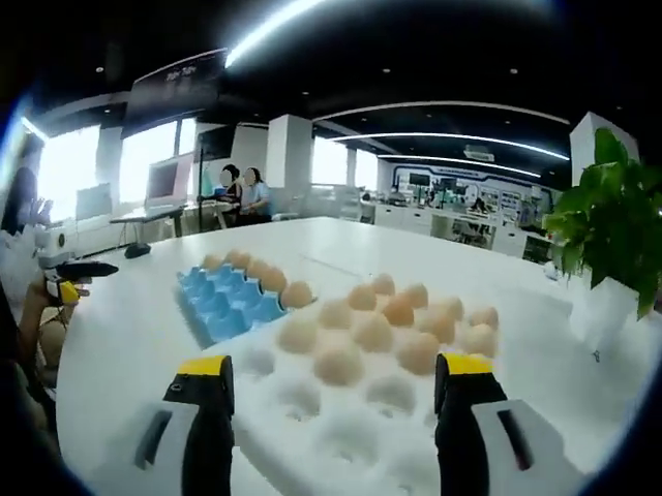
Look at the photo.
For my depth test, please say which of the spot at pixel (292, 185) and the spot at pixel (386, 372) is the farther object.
the spot at pixel (292, 185)
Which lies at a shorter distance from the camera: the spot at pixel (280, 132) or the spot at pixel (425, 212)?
the spot at pixel (425, 212)
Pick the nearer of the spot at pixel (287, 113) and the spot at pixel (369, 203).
the spot at pixel (369, 203)
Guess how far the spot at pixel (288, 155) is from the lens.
4.11m
